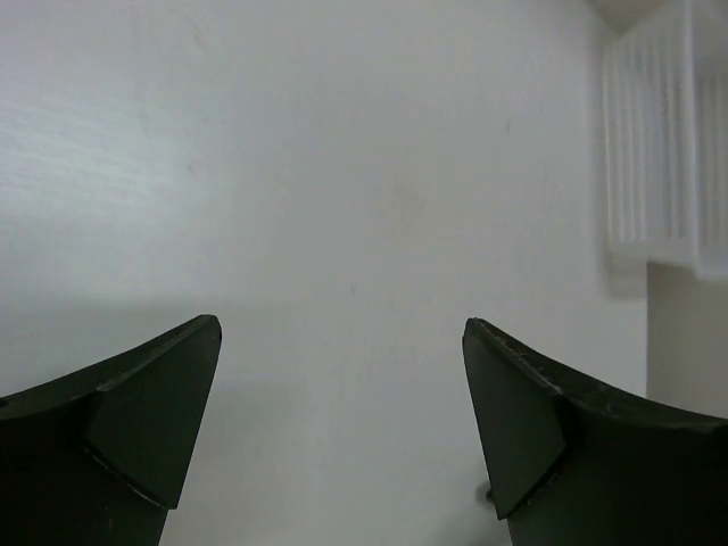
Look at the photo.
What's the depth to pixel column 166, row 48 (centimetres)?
23.8 centimetres

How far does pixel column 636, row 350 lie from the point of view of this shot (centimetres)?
63.8 centimetres

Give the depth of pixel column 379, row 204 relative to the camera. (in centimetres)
33.1 centimetres

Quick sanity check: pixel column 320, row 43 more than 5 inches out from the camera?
yes

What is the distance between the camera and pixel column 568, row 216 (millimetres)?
515 millimetres

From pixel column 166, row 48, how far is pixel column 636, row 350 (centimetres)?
68.5 centimetres

